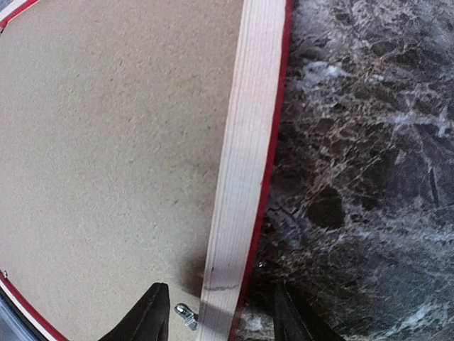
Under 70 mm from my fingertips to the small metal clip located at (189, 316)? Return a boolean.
true
